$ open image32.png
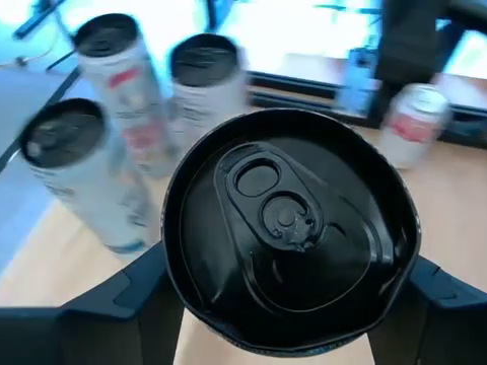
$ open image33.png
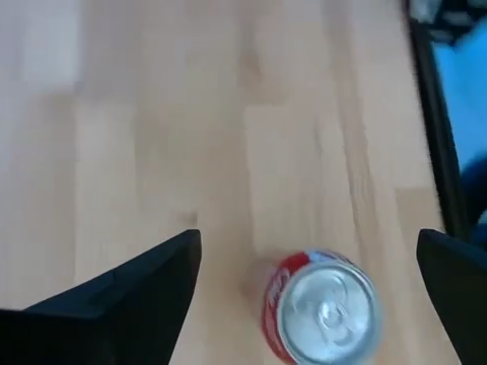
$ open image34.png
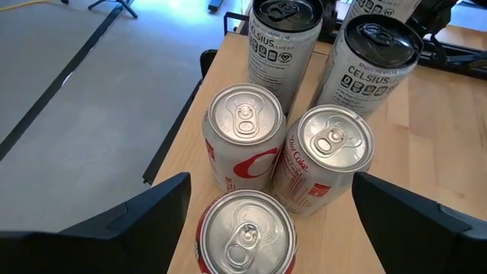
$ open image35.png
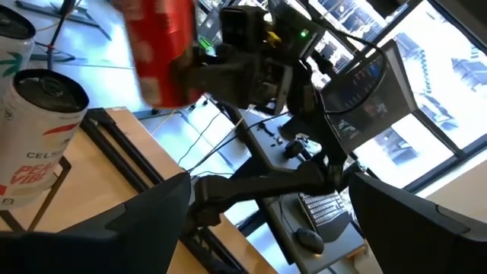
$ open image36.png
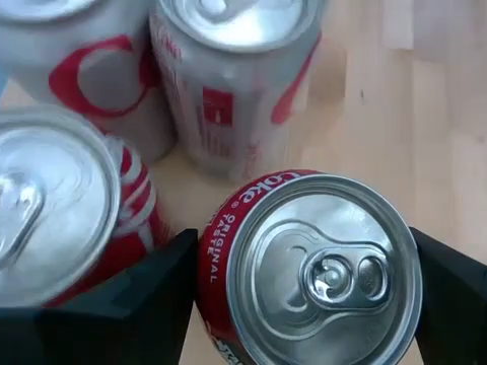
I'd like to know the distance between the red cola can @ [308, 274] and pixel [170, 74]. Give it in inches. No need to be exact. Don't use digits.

three inches

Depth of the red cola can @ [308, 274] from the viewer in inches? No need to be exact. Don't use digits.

three inches

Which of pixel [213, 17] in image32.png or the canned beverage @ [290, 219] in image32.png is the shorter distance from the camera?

the canned beverage @ [290, 219] in image32.png

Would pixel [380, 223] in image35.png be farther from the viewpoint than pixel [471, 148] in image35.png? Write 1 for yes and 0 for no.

0

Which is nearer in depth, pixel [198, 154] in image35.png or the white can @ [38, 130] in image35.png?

the white can @ [38, 130] in image35.png

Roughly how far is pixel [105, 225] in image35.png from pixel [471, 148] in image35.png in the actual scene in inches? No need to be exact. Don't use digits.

one hundred forty-one inches

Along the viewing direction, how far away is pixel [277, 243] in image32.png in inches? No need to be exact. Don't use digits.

three inches

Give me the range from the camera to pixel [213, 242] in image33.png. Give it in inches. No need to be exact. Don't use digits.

eleven inches

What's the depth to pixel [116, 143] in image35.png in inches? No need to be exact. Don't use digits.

twenty-five inches

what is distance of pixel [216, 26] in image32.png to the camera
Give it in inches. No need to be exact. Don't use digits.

eighty-five inches

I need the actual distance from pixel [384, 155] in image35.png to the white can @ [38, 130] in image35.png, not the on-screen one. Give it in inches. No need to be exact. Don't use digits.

one hundred thirty-six inches

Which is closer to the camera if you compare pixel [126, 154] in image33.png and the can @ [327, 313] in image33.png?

the can @ [327, 313] in image33.png

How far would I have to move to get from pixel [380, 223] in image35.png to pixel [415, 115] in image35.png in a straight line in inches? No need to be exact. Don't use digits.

one hundred thirty-four inches

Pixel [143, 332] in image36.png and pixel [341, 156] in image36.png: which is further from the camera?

pixel [341, 156] in image36.png

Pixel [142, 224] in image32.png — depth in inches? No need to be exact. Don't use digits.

ten inches

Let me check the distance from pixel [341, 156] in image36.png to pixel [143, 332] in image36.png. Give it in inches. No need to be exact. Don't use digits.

fourteen inches

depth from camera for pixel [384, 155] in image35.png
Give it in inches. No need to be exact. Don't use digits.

one hundred twenty-one inches

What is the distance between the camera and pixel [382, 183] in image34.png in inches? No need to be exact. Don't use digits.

four inches

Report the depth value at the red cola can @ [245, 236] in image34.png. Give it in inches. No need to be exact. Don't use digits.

five inches

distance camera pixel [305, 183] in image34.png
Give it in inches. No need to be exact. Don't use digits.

seven inches

